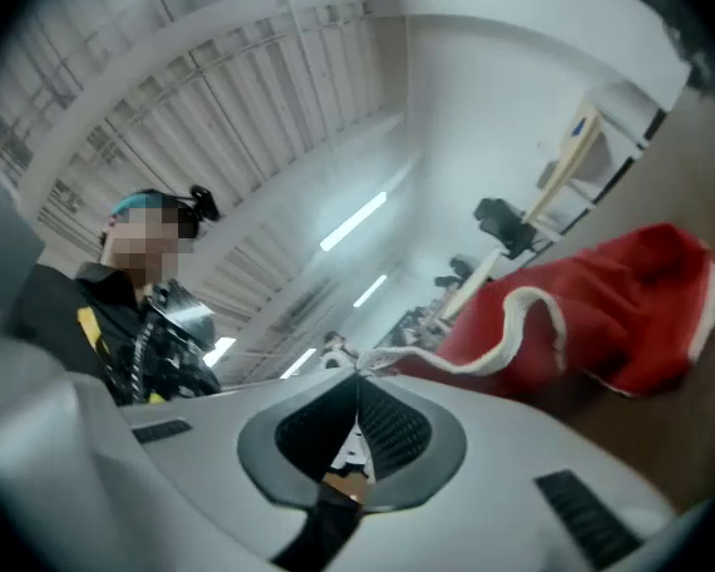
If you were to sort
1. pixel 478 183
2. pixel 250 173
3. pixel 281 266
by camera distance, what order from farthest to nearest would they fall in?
pixel 281 266 > pixel 478 183 > pixel 250 173

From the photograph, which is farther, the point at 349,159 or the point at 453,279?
the point at 453,279

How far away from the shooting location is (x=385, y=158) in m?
2.811

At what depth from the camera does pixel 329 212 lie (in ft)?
9.067

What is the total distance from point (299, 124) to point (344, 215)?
1668 millimetres

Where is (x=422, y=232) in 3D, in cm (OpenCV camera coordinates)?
(141.3, -115.6, 391.2)

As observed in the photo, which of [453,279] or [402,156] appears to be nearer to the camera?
[402,156]

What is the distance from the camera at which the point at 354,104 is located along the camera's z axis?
1.710m

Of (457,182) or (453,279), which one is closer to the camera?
(457,182)

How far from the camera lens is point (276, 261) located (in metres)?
2.634

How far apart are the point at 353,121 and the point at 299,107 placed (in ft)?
2.618

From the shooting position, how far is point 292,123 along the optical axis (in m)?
1.448

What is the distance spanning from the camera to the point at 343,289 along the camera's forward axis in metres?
4.155

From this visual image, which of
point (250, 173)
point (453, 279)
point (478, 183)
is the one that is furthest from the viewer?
point (453, 279)

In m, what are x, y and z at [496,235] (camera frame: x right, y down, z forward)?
(1.941, -0.689, 2.245)

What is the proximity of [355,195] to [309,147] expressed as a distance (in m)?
1.266

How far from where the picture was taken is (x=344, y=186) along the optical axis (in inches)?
102.43

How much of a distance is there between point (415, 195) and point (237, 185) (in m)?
2.857

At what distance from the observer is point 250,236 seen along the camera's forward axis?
2027mm

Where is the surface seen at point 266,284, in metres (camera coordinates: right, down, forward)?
(-1.418, -0.020, 2.787)

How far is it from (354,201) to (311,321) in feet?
8.651

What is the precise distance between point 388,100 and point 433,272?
4010mm

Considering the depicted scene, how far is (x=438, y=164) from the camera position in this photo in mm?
2336
